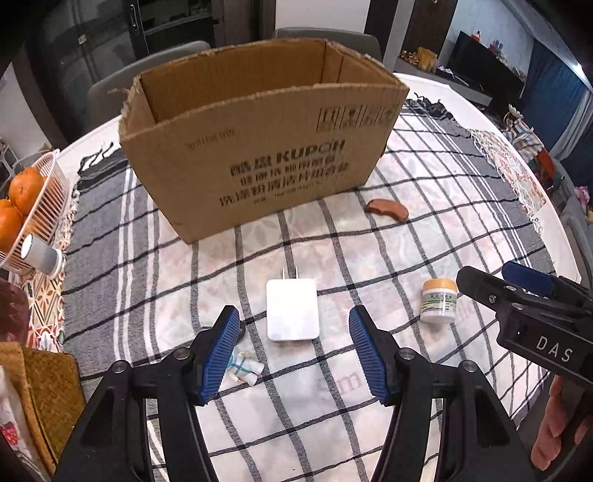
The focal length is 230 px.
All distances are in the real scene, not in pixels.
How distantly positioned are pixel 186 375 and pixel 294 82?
32.1 cm

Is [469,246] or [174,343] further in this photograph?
[469,246]

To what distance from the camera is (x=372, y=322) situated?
3.88 inches

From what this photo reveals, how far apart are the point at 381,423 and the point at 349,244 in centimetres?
19.5

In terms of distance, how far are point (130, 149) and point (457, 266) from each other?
0.348 m

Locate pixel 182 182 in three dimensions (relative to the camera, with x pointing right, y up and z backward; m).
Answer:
(-0.083, 0.052, -0.150)

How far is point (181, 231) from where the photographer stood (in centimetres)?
20.4

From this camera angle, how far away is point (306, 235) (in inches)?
9.58

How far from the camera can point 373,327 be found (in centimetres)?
9.5

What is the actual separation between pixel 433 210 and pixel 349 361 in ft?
0.744

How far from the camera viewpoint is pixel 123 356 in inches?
6.86

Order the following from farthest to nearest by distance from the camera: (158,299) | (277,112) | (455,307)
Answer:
(158,299) → (455,307) → (277,112)

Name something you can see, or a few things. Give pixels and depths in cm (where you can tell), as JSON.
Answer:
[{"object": "white plug adapter", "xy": [292, 310], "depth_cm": 18.9}, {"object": "grey cup", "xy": [41, 254]}, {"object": "open cardboard box", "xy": [259, 156], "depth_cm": 16.1}, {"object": "small astronaut figure keychain", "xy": [245, 369], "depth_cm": 17.1}, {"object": "woven mat", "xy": [48, 386]}]

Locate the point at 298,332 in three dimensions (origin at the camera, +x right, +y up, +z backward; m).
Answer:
(0.004, -0.066, -0.181)

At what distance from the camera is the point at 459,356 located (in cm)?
19.1

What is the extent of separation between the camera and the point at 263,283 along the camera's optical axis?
0.721 feet

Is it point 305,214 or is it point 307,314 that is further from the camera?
point 305,214

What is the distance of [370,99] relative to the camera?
0.142 metres
